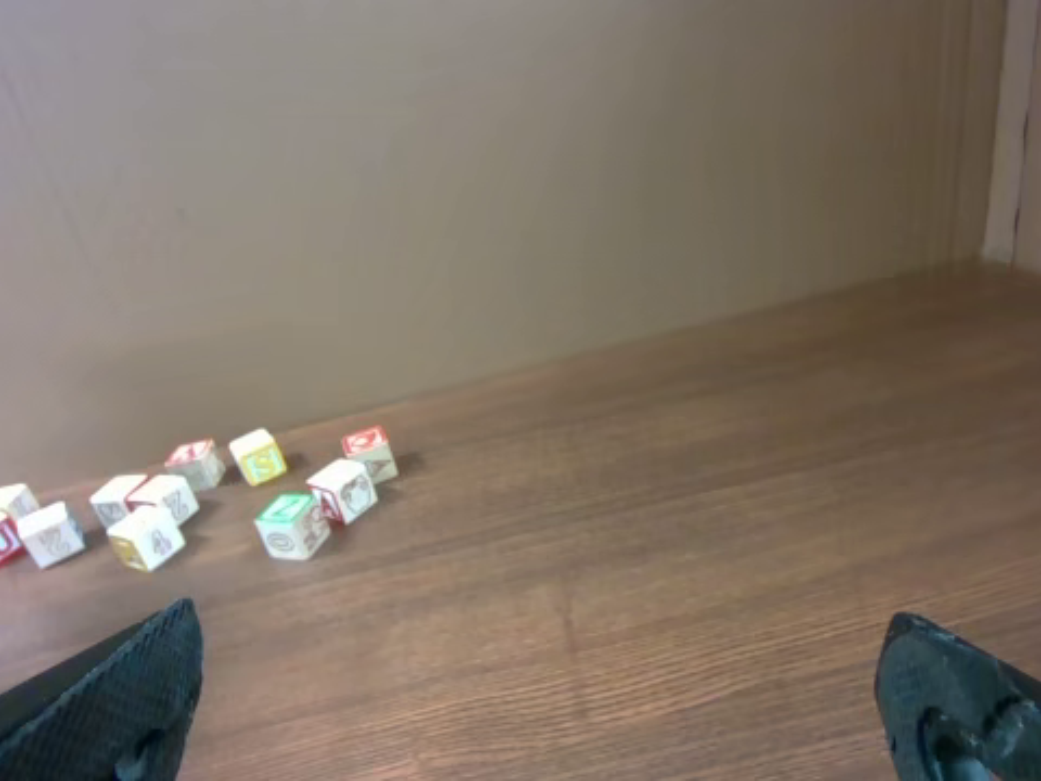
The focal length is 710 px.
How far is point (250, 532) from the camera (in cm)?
47.9
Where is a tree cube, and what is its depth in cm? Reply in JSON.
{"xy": [293, 530], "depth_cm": 43.0}
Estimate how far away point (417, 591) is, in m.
0.391
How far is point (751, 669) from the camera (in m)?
0.302
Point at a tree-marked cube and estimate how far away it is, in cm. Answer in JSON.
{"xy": [144, 534], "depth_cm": 46.2}
